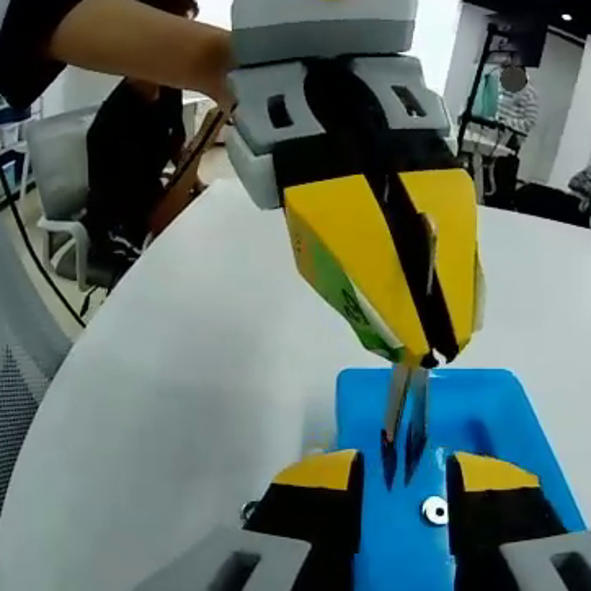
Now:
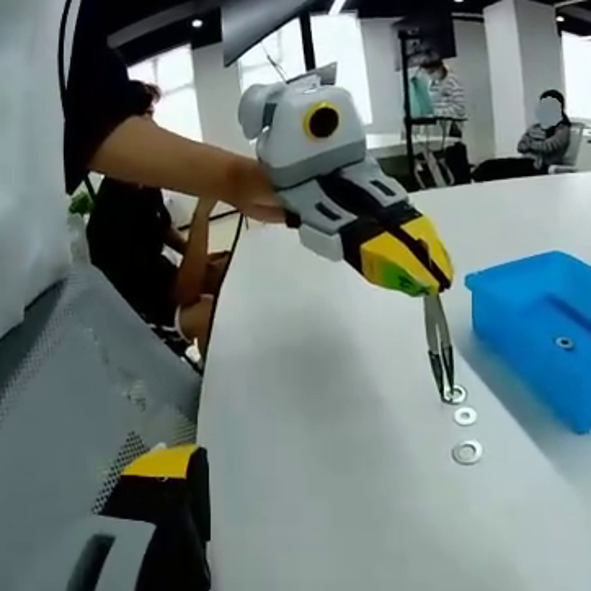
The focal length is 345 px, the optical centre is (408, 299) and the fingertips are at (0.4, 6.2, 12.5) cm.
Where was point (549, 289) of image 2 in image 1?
[479, 413]
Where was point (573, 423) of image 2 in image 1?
out of view
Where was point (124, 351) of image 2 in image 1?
[1, 310]
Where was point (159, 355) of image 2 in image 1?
[35, 317]
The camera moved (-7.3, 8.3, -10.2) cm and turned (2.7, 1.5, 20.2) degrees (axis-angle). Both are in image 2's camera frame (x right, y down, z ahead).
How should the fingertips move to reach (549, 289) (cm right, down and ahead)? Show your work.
Same point in image 1: (479, 413)
Lens distortion: small
Corrected for the turn = (479, 413) rotated by (-2.7, -1.5, -20.2) degrees = (509, 400)
Disparity in y = 400 - 289 = 111 px
Pixels from centre = 400 - 299 = 101 px
Depth = (focal length * move down - pixels from centre * move ahead) / disparity = (345 * 8.3 - 101 * (-10.2)) / 111 = (2863.5 - (-1030.2)) / 111 = 3893.7 / 111 = 35.1 cm
Right of the camera ~ 15.2 cm
Down from the camera ~ -1.0 cm
From the fingertips = (right, down, depth) - fingertips = (15.2, -1.0, 35.1) - (0.4, 6.2, 12.5) = (14.8, -7.2, 22.6) cm
Between the fingers? no
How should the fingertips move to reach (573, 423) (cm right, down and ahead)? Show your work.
Same point in image 1: out of view, so can't triangulate
Estimated depth ~ 20.2 cm
Right of the camera ~ 11.1 cm
Down from the camera ~ 8.4 cm
From the fingertips = (right, down, depth) - fingertips = (11.1, 8.4, 20.2) - (0.4, 6.2, 12.5) = (10.7, 2.2, 7.7) cm
Between the fingers? no
